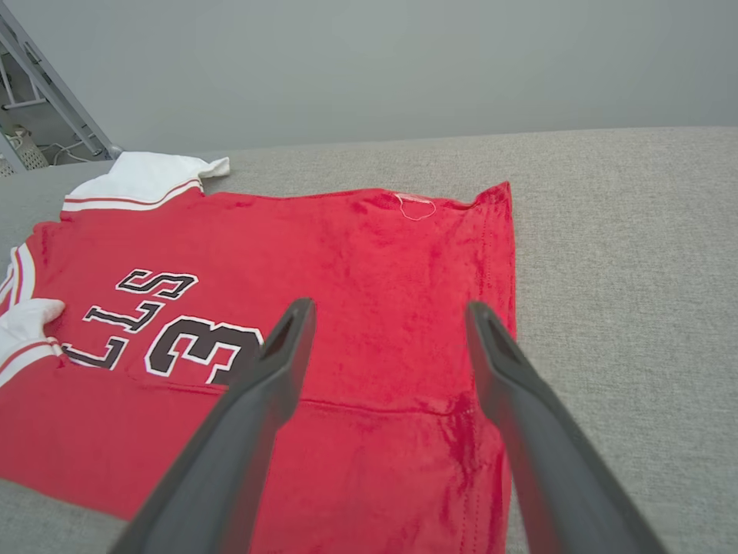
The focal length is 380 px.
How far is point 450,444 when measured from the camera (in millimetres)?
184

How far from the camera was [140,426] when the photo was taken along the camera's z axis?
0.224 metres

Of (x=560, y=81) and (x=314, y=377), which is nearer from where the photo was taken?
(x=314, y=377)

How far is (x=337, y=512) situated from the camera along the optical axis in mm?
178

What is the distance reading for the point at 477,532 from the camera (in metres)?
0.160

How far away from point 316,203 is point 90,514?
24.8 centimetres

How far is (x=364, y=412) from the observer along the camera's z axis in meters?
0.201

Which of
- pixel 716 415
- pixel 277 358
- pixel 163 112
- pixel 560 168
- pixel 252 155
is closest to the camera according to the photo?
pixel 277 358

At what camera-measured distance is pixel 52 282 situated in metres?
0.325

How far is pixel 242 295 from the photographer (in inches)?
10.61

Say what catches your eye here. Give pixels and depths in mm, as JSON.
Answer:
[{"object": "garment", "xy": [360, 262], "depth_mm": 264}]

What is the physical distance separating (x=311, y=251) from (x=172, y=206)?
0.159m

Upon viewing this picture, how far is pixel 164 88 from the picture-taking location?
641 millimetres

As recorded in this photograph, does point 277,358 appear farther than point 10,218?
No

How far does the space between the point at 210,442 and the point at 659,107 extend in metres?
0.646

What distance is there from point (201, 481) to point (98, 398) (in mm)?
238

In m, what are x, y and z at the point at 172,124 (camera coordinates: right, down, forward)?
(-0.370, -0.287, 0.707)

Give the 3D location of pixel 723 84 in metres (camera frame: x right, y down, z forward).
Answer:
(0.448, -0.244, 0.448)
